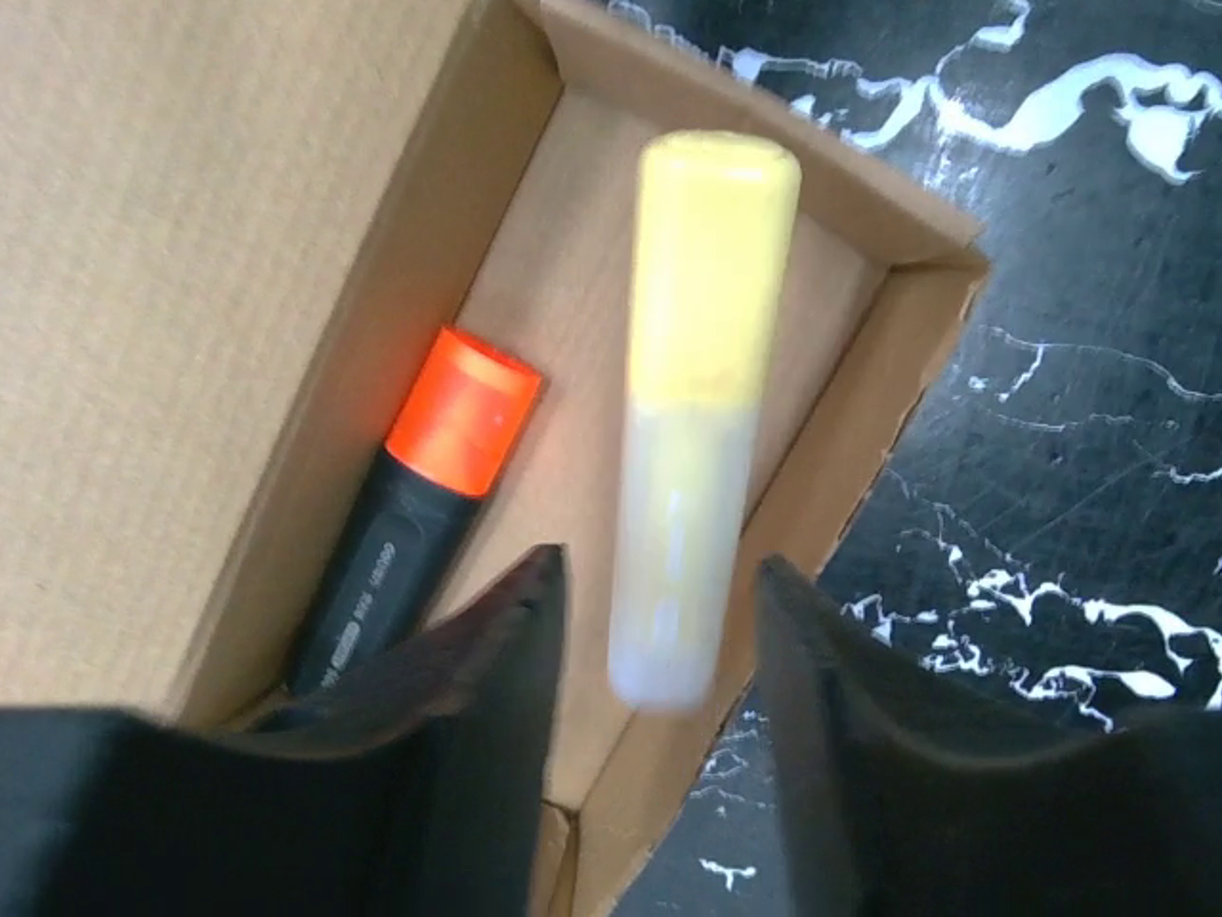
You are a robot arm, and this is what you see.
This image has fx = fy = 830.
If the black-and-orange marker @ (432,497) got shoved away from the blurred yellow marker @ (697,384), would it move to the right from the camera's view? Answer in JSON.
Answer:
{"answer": "no"}
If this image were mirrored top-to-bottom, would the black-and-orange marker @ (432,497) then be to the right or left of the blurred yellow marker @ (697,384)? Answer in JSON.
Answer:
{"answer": "left"}
